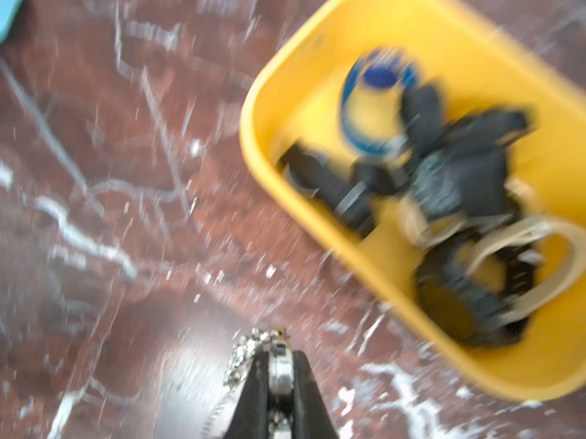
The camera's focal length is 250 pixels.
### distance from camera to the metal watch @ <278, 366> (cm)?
7.8

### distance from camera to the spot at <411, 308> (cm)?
14.2

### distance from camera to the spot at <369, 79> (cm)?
21.2

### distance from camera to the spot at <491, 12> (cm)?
24.6

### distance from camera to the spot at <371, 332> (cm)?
20.3

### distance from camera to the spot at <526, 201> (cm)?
21.5

